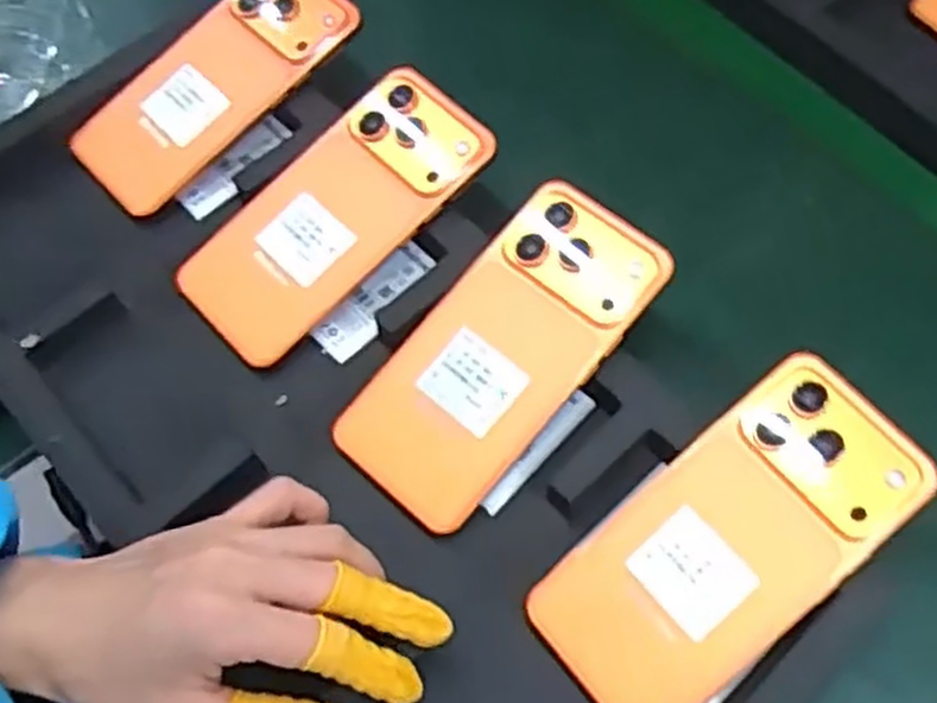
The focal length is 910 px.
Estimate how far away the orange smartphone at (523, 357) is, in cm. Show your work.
Edge pixels: (622, 218), (384, 494)
True span across the view ≈ 16.8 cm
Span in the image = √((622 − 384)² + (494 − 218)²) = 364 px
Depth = focal length × true span ÷ span in the image = 910 × 16.8 ÷ 364 = 42.0 cm
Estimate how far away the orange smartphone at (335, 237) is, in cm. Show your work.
Edge pixels: (214, 328), (455, 103)
True span across the view ≈ 16.8 cm
Span in the image = √((455 − 214)² + (328 − 103)²) = 330 px
Depth = focal length × true span ÷ span in the image = 910 × 16.8 ÷ 330 = 46.3 cm
